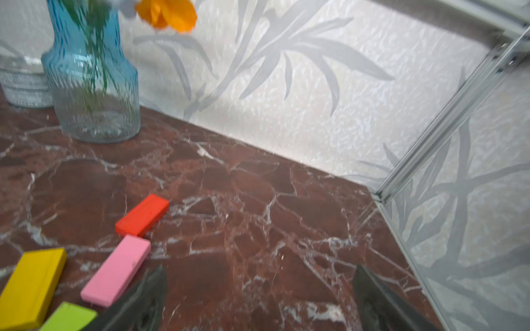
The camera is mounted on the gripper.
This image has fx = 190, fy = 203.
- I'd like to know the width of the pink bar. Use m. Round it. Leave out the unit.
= 0.03
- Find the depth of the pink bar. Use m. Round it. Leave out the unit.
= 0.18
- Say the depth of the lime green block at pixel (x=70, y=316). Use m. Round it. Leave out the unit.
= 0.16
